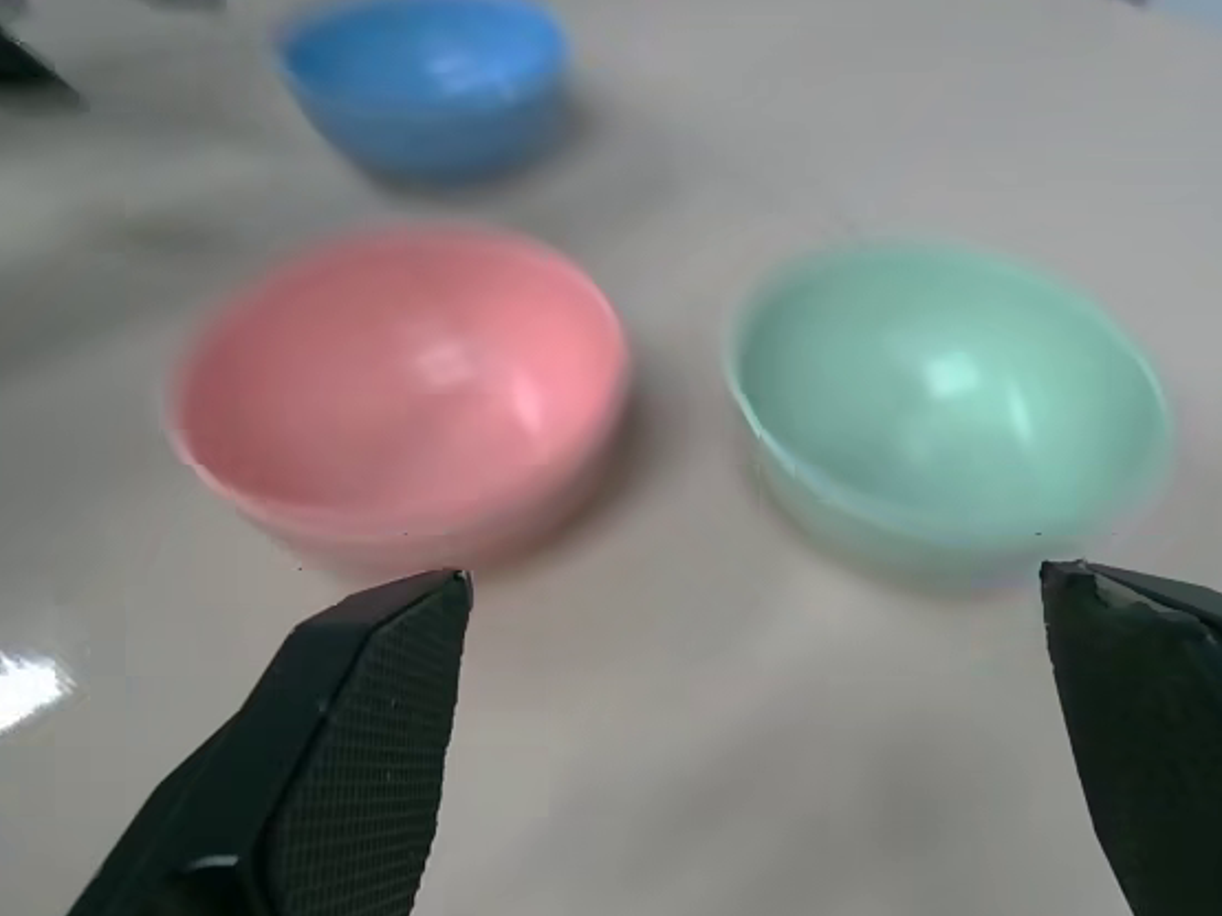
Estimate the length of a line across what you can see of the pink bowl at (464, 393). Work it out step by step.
Physical size ~ 13.1 cm
Endpoints: (173, 429), (628, 373)
Size in pixels = sqrt((628 - 173)**2 + (429 - 373)**2) = 458 px
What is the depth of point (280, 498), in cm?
26.7
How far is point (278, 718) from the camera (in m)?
0.065
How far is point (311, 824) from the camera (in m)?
0.062
